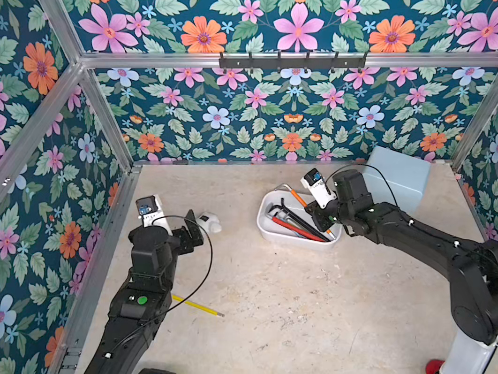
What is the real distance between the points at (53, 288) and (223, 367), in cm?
48.3
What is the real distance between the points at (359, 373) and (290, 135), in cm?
73.5
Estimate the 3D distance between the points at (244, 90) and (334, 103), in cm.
28.5
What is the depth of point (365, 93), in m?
1.05
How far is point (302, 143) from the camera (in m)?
1.20
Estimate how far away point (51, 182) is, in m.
0.88
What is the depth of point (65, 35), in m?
0.88
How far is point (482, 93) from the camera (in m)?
1.05
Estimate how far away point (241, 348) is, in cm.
83.6
